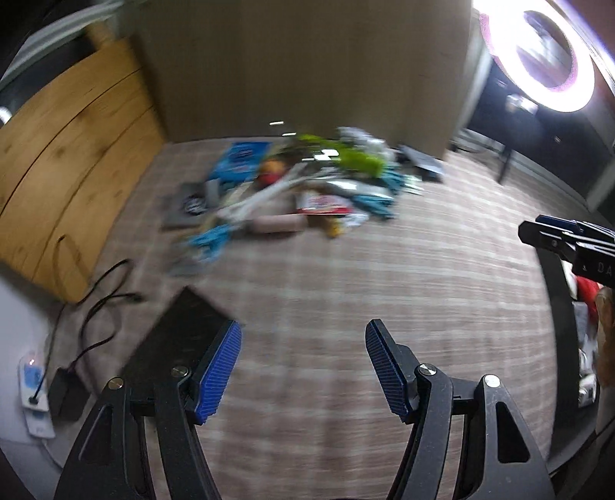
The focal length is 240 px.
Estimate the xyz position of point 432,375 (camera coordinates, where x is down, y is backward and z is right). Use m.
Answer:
(0.040, -0.068, 0.046)

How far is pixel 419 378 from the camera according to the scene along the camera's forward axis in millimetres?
69

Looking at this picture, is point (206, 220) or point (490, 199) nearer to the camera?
point (206, 220)

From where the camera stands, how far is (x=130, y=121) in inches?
10.68

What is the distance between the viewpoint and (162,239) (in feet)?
0.867

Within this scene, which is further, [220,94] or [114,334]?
[220,94]

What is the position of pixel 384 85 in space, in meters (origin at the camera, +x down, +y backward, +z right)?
(-0.277, -0.282, 0.127)

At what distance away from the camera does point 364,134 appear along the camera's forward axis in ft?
1.108

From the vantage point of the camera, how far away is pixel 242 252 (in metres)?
0.257

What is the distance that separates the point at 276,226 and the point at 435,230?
207mm

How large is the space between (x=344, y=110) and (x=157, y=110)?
1.136ft

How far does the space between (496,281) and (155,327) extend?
0.420 m

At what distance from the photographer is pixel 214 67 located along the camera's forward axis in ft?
0.881

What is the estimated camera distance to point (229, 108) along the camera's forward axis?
12.99 inches

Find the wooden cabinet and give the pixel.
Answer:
(65,162)

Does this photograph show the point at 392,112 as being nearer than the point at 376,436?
No

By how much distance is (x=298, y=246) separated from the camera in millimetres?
262

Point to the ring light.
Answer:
(542, 58)

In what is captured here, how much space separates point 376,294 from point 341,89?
0.311m
